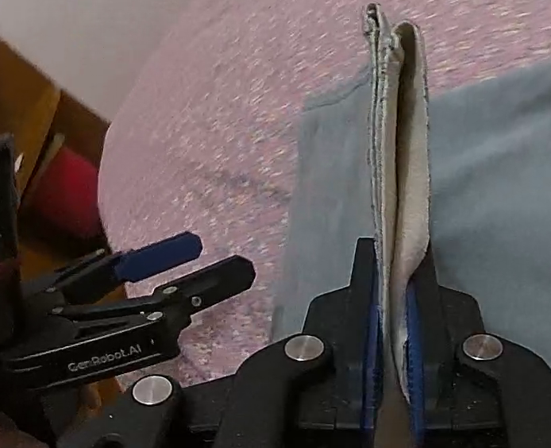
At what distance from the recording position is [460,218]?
0.22 meters

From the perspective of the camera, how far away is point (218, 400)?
3.17 inches

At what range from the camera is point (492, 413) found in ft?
0.23

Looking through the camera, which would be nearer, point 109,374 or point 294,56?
point 109,374

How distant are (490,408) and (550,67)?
197 millimetres

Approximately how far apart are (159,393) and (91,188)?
1.18 meters

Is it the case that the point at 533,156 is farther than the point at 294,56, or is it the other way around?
the point at 294,56

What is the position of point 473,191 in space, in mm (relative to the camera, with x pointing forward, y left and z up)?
(220, -94, 14)

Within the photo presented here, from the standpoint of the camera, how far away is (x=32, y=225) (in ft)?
3.72

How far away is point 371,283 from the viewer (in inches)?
4.05

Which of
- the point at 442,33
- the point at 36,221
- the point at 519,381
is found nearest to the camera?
the point at 519,381

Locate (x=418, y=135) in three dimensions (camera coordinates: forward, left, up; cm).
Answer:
(11.7, -3.5, 2.2)

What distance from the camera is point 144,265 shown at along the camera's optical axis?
0.30 meters

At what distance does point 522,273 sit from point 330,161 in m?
0.14

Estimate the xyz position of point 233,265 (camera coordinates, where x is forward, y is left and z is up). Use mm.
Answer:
(246, 22, -21)

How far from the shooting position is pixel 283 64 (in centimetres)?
39.3

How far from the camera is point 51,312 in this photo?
7.95 inches

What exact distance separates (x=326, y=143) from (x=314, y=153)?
0.01 metres

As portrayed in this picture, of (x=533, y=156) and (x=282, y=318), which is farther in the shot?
(x=282, y=318)

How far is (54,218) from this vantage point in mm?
1147

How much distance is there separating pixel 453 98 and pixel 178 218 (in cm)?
25.3

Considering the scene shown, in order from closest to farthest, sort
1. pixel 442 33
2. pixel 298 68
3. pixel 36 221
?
pixel 442 33, pixel 298 68, pixel 36 221

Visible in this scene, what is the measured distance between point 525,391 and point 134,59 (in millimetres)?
1557
